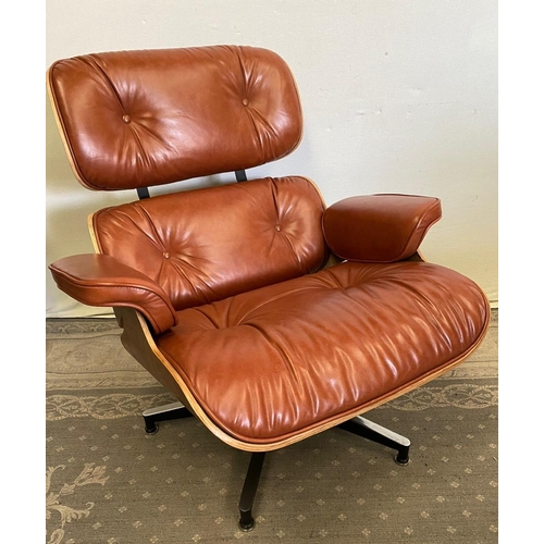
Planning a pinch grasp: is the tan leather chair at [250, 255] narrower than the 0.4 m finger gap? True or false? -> False
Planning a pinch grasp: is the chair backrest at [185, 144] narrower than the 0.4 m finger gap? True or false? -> False
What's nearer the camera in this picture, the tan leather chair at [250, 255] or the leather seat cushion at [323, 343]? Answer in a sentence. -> Comparing how far the tan leather chair at [250, 255] and the leather seat cushion at [323, 343] are from the camera, the nearer is the leather seat cushion.
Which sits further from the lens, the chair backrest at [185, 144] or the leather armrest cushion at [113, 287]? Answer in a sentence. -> Of the leather armrest cushion at [113, 287] and the chair backrest at [185, 144], the one with the larger depth is the chair backrest.
